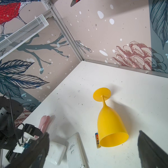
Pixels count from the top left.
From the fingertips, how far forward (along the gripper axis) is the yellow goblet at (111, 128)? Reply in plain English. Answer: Looking down the gripper's axis, the fingertips are behind the yellow goblet at (111, 128) by 10.9 cm.
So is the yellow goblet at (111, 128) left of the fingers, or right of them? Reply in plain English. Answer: Relative to the gripper, the yellow goblet at (111, 128) is on the right.
